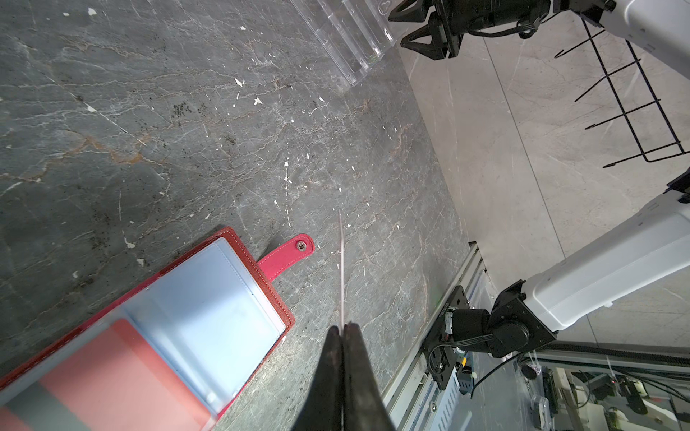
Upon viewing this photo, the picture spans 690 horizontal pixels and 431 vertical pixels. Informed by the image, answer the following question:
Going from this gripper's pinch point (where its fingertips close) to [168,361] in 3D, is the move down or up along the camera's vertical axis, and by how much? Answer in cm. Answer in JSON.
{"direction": "down", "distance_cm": 4.6}

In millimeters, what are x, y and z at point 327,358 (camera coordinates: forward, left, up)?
(80, 6, -48)

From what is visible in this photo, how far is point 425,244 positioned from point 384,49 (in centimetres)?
34.5

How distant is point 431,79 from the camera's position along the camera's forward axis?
67.2 cm

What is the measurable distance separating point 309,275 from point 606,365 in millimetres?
739

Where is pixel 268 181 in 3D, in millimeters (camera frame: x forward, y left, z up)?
(256, 81, 23)

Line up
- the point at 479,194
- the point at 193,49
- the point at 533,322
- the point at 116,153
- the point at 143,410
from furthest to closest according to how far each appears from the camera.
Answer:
the point at 479,194 → the point at 533,322 → the point at 193,49 → the point at 116,153 → the point at 143,410

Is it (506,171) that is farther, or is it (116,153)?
(506,171)

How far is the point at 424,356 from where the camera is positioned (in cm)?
36.9

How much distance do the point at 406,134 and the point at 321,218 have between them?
13.39 inches

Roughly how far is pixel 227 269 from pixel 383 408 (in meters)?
0.170

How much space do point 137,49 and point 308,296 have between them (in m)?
0.255

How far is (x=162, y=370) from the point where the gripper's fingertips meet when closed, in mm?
140

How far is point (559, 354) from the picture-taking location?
2.007 ft

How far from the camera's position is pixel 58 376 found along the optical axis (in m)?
0.126

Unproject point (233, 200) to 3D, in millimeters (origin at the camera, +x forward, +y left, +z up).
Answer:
(224, 103, 3)

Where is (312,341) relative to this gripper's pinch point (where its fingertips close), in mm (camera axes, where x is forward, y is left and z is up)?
(149, 31, -78)

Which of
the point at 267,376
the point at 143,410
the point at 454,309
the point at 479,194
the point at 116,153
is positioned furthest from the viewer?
the point at 479,194

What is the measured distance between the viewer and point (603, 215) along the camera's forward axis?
1.684 feet

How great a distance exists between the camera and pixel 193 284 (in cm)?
17.8

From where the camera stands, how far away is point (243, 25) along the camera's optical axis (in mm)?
288

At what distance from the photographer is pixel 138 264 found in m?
0.166

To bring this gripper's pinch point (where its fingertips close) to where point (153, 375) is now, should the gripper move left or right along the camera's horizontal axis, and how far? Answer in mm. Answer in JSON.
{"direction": "left", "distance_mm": 119}

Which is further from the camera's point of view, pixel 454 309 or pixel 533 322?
pixel 454 309

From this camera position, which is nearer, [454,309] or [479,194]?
[454,309]

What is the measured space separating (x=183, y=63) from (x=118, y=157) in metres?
0.105

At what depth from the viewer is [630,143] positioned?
0.465m
